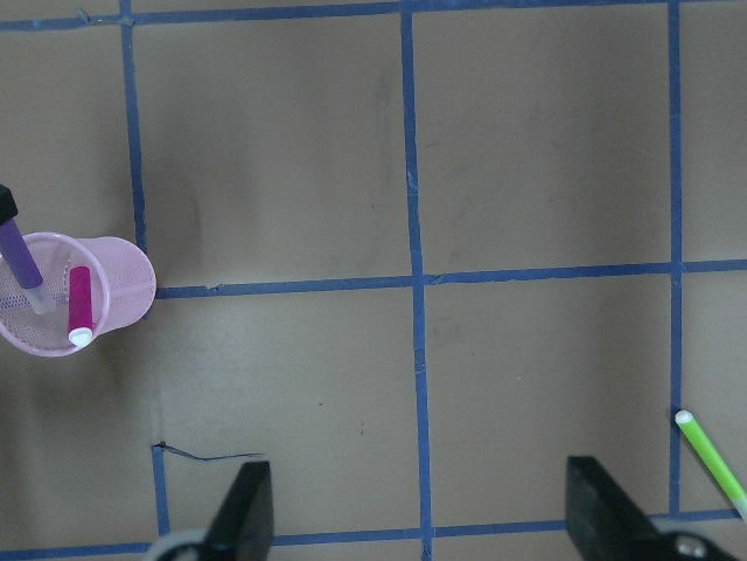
Question: Give the along-axis distance from the fingertip plane to the purple pen. Reply in plain English.
Answer: Around 210 millimeters to go.

Question: For alignment with the purple pen, how should the TCP move sideways and vertically in the tool frame? Reply in plain English.
Answer: Shift 256 millimeters to the left and 55 millimeters up.

